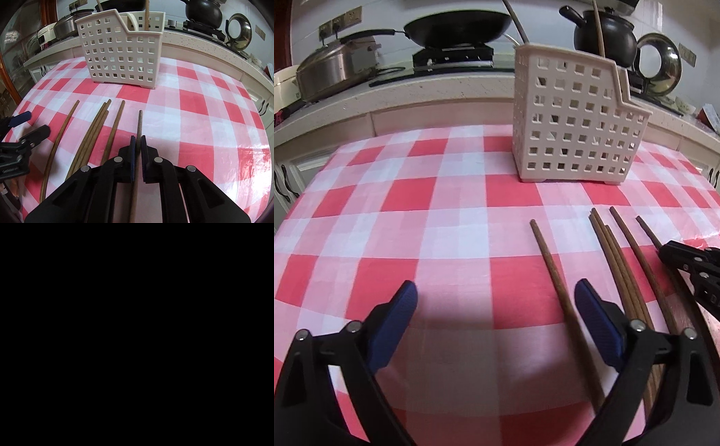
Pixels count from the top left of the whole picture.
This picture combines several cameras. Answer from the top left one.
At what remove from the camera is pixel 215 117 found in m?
0.153

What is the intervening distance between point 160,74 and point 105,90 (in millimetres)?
132

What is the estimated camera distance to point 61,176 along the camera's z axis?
0.095 meters

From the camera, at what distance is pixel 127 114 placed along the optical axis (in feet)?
0.526

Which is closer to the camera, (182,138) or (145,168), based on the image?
(145,168)

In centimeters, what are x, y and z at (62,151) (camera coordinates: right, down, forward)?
(-10.9, 5.5, 11.9)

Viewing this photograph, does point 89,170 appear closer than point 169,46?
Yes

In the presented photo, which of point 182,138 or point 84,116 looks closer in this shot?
point 182,138

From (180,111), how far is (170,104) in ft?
0.068

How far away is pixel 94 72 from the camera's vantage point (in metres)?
0.195

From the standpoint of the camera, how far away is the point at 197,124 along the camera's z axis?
0.476ft

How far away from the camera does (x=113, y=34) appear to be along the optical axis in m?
0.126

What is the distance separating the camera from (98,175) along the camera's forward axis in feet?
0.214

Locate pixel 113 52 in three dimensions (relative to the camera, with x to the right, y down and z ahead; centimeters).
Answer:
(-4.1, -10.2, 15.4)

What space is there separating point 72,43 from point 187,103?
1.533 feet

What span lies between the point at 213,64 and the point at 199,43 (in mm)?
92

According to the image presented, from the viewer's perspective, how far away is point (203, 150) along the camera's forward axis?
0.119m
